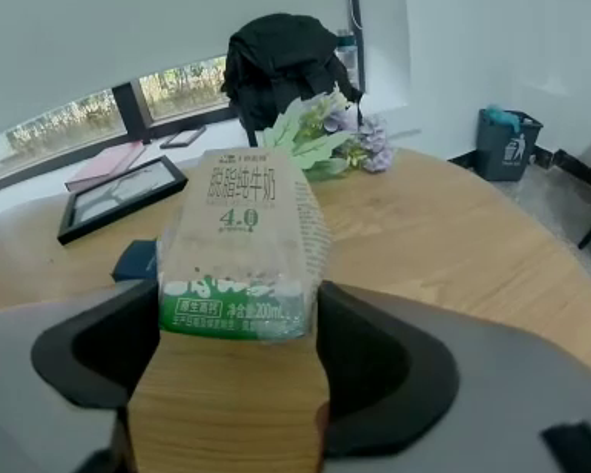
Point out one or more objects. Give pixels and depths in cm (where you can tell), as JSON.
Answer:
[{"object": "carton", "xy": [243, 240], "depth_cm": 9.5}, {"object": "small dark bin", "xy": [507, 145]}]

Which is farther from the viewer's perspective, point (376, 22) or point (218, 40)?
point (376, 22)

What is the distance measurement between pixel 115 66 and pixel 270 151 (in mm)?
763

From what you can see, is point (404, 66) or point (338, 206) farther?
point (404, 66)

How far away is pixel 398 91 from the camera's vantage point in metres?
0.698

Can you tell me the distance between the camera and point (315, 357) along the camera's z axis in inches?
5.82

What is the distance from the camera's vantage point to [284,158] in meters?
0.122

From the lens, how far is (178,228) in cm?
9.2

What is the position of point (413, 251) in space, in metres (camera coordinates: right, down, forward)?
(0.099, 0.015, 0.198)

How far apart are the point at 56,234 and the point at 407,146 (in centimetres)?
101.3

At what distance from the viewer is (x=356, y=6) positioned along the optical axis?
0.614m

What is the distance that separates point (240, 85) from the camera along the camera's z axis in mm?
560

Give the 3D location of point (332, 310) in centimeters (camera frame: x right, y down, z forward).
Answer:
(1.4, 2.7, 8.8)

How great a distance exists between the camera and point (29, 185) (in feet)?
1.693

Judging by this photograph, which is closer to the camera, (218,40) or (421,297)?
(421,297)

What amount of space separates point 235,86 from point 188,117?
250 mm

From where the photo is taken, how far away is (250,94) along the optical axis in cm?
55.2
